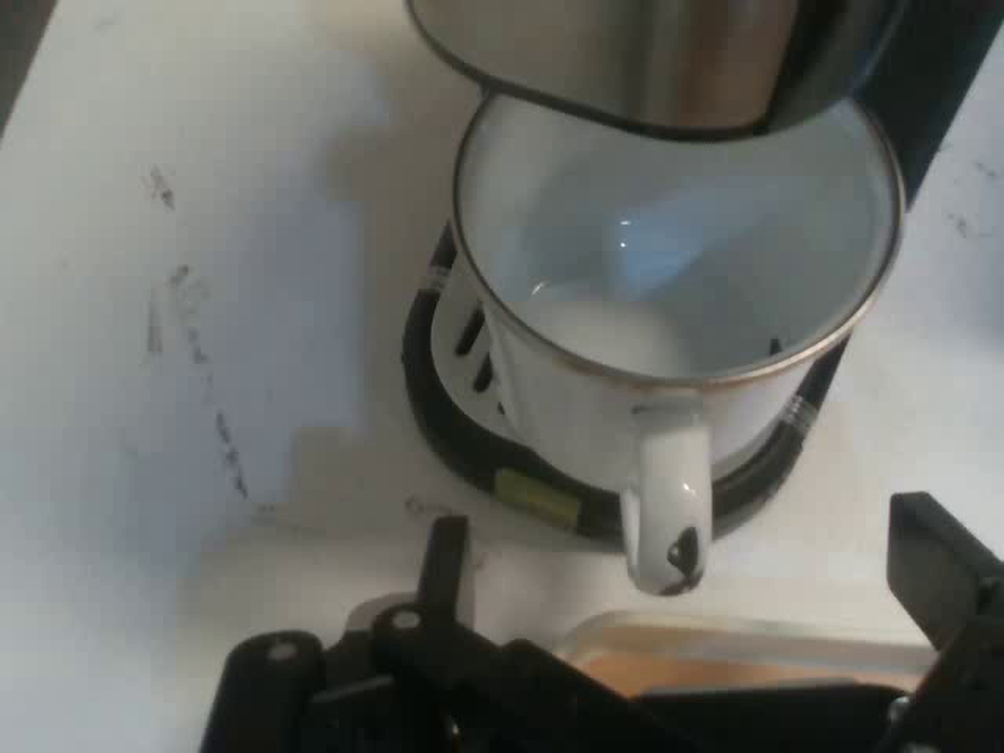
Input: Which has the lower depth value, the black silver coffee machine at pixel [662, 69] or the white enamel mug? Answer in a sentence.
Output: Between the black silver coffee machine at pixel [662, 69] and the white enamel mug, the one closer to the camera is the black silver coffee machine.
